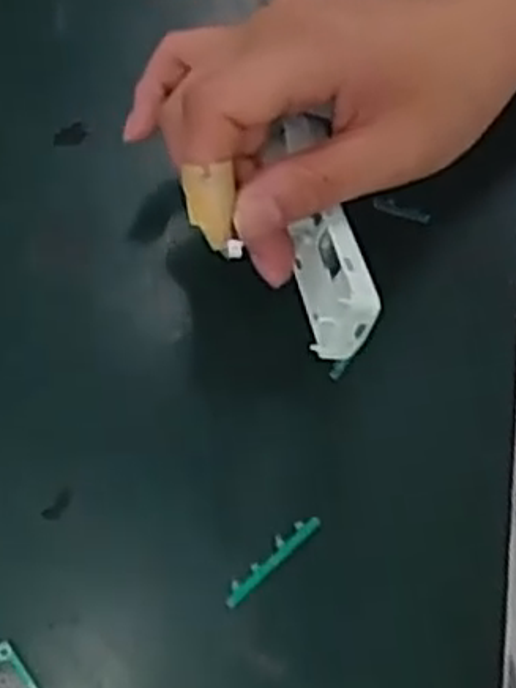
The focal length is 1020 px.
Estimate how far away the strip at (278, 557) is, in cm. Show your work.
Edges: (226, 605), (316, 517)
Physical size ≈ 3.8 cm
Size in the image = √((316 − 226)² + (605 − 517)²) = 126 px
Distance from the camera = focal length × physical size ÷ size in the image = 1020 × 3.8 ÷ 126 = 30.8 cm
